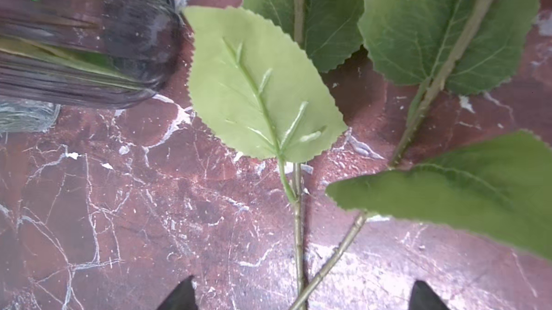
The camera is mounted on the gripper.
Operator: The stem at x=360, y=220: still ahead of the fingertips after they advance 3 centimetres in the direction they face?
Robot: yes
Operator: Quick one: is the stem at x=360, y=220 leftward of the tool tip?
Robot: no
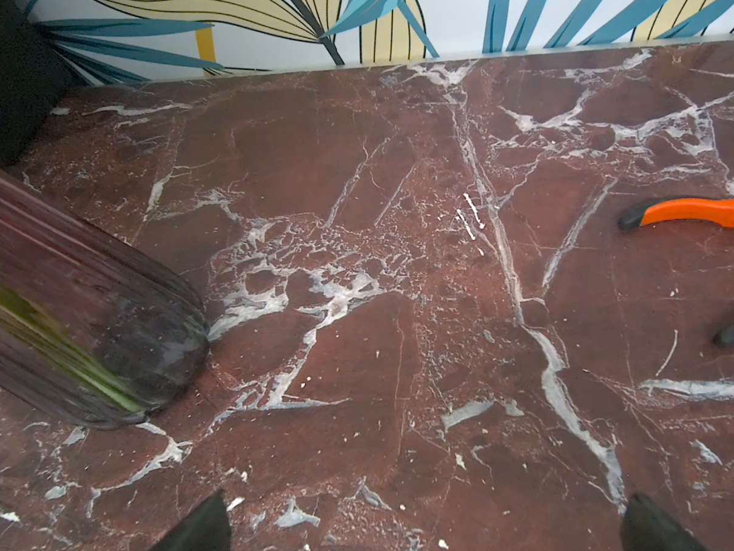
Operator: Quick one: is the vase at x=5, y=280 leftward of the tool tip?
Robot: yes
